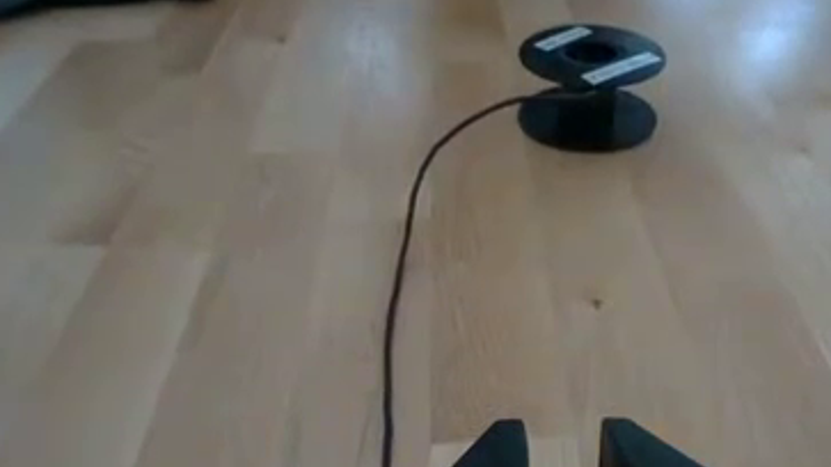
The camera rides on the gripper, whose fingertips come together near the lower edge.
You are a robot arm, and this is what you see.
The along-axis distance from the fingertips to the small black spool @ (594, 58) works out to 27 centimeters.
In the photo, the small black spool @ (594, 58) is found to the right of the gripper.
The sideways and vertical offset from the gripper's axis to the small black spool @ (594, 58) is 4 centimeters to the right and 5 centimeters up.
